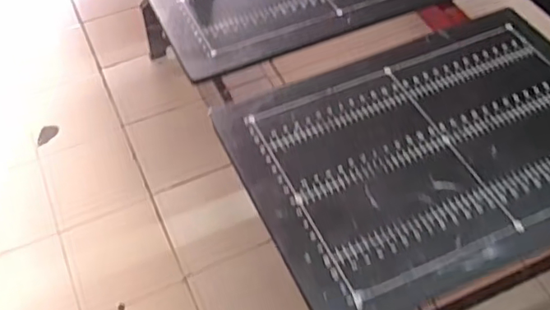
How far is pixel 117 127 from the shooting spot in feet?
6.764

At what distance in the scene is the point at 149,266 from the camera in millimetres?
1711

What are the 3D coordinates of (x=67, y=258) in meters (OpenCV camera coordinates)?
(-0.659, 0.329, 1.727)

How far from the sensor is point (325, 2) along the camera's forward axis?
1.073 m

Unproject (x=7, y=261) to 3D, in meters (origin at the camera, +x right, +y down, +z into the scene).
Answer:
(-0.839, 0.336, 1.693)

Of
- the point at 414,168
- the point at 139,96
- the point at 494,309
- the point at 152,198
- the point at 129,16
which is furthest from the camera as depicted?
the point at 129,16

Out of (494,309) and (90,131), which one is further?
(90,131)

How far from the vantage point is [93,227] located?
1806mm

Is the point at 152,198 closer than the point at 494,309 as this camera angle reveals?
No

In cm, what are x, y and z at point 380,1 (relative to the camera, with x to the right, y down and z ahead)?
(20.4, -30.1, 109.0)

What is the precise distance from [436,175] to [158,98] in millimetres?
1517

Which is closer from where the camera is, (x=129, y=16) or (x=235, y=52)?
(x=235, y=52)

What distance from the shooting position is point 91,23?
2.424m

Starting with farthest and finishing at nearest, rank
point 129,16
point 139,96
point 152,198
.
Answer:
point 129,16 > point 139,96 > point 152,198

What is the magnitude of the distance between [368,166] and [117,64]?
5.487 feet

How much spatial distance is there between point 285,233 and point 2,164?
1490 millimetres

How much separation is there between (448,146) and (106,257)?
47.94 inches

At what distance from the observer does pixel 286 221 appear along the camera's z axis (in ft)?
2.545

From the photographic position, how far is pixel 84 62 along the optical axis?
7.446 ft

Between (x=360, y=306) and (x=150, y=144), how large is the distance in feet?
4.721

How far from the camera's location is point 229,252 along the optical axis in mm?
1702

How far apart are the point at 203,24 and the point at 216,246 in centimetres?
87.8

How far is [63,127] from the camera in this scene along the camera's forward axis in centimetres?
204.8
